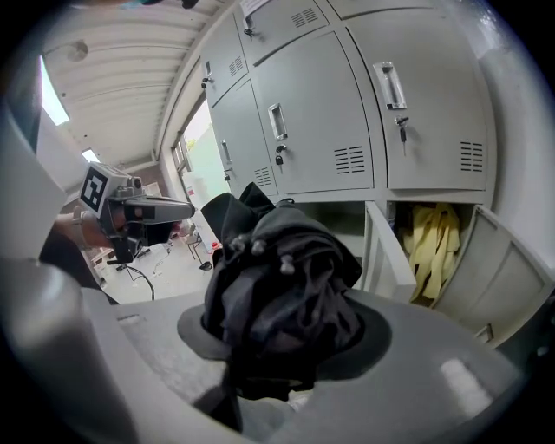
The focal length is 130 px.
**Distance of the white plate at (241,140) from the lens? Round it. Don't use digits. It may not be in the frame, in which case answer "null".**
null

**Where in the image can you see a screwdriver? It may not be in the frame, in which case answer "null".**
null

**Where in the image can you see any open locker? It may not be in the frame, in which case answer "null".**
(343,222)

